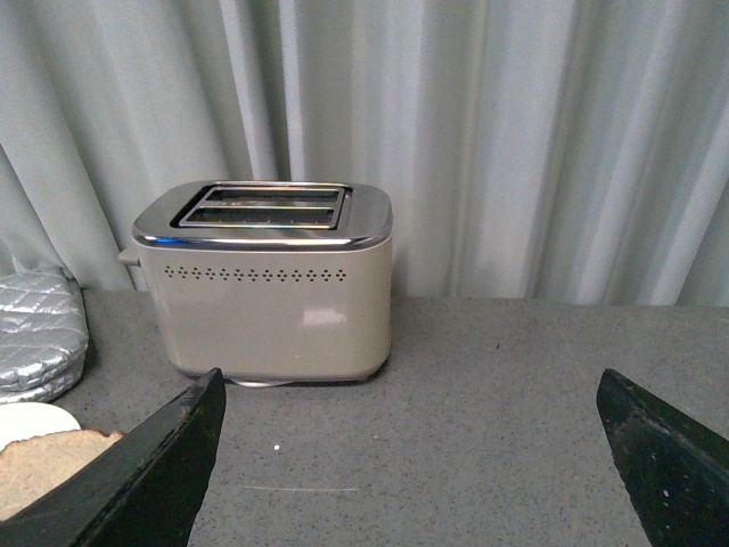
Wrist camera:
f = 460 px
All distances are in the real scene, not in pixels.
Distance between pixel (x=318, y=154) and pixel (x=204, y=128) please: Approximately 144 mm.
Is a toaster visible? Yes.
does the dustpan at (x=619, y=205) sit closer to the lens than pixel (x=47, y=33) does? I can't tell, because I don't see any dustpan.
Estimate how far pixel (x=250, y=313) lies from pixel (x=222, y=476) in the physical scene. Approximately 148 mm.
